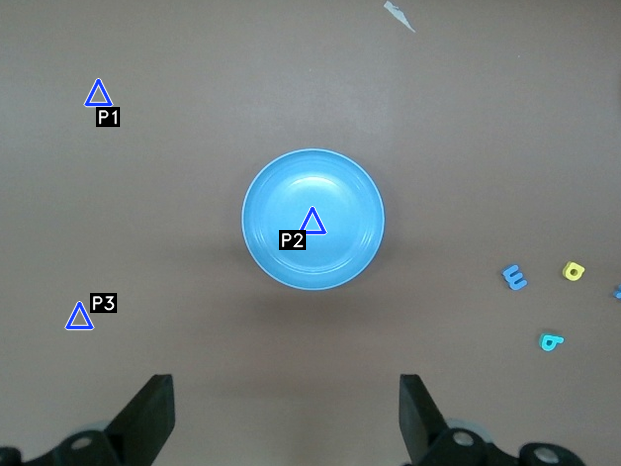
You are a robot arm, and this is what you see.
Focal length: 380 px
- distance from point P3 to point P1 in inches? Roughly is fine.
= 13
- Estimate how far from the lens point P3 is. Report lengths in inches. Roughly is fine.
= 23
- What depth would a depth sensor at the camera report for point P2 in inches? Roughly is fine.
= 22
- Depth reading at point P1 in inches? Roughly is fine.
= 21
